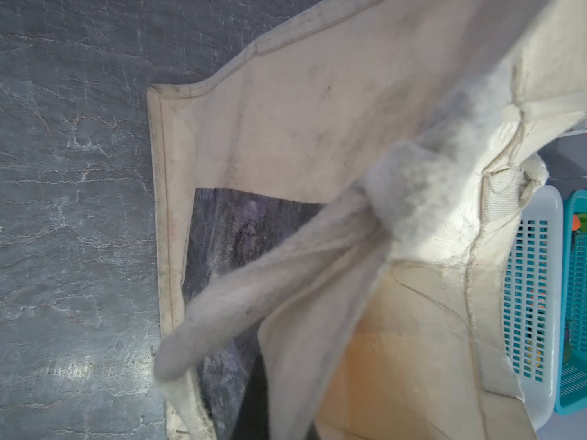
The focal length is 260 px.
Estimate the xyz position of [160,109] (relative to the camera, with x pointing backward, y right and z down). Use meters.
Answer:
(-0.268, -0.142, -0.110)

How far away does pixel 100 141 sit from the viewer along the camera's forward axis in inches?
9.69

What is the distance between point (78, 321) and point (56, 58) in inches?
9.33

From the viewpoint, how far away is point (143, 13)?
0.26m

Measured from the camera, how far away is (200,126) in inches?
10.52

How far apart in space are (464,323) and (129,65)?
0.41m

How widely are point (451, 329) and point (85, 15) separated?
449mm

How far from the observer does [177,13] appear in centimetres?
27.6

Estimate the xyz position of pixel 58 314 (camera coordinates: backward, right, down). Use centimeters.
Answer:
(-23.4, -22.9, 8.6)

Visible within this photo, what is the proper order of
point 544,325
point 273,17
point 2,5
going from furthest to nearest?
1. point 544,325
2. point 273,17
3. point 2,5

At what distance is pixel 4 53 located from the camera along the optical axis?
0.21 metres

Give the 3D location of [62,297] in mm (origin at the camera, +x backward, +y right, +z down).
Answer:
(-235, -225, 71)

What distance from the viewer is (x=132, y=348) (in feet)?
0.87

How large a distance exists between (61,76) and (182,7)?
0.14 metres

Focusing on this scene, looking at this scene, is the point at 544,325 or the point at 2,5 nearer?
the point at 2,5

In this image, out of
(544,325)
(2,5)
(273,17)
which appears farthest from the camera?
(544,325)

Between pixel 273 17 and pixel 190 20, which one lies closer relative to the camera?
pixel 190 20

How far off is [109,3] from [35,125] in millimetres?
135

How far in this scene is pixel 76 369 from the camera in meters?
0.24

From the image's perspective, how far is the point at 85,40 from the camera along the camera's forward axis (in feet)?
0.78

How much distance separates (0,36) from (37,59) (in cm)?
2.9

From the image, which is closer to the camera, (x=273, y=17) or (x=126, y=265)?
(x=126, y=265)

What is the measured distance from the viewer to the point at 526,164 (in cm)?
24.4
